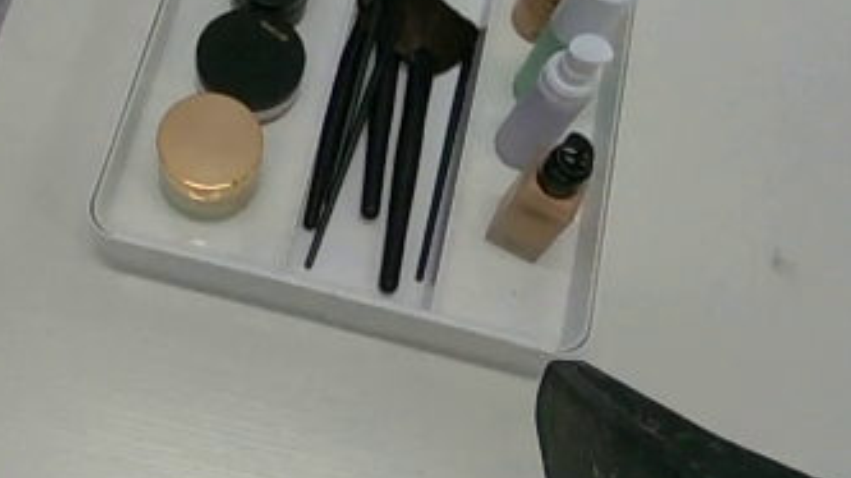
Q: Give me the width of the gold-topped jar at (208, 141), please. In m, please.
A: 0.053m
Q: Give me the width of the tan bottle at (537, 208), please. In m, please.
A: 0.034m
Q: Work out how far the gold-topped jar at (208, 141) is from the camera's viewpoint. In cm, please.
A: 52.5cm
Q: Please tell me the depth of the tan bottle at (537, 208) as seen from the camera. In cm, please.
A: 50.2cm
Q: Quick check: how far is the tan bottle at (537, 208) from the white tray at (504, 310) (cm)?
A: 7.0cm
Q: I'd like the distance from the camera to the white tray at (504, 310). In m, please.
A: 0.547m
